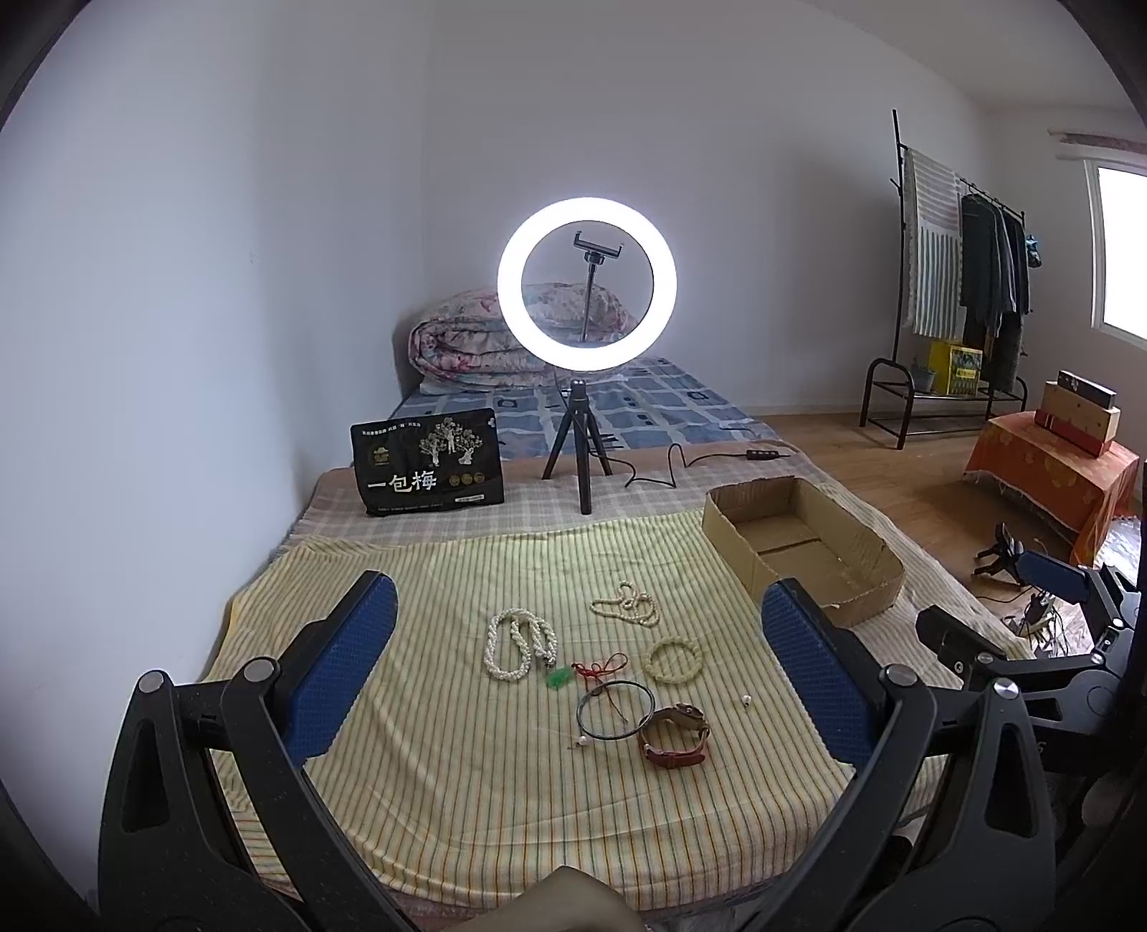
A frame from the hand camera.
**Question:** Depth of the black bag from the viewer? Report lengths in centimeters. Use a full sentence.
**Answer:** From the viewpoint of this photo, the black bag is 65.5 centimeters away.

**Question:** Looking at the picture, what's the actual width of the black bag? Report lengths in centimeters. Use a full sentence.
**Answer:** The breadth of the black bag is about 14.9 centimeters.

**Question:** dist the striped cloth at pixel (445,804) to the black bag at pixel (429,463)? Report lengths in centimeters. Use a full sentence.
**Answer:** The estimated distance from the black bag to the striped cloth is 49.5 centimeters.

**Question:** Determine the distance from the brown leather watch at pixel (674,735) to the green charm at pixel (558,677). Report lengths in centimeters. Use a full sentence.
**Answer:** As the crow flies, the brown leather watch to the green charm is 12.3 centimeters.

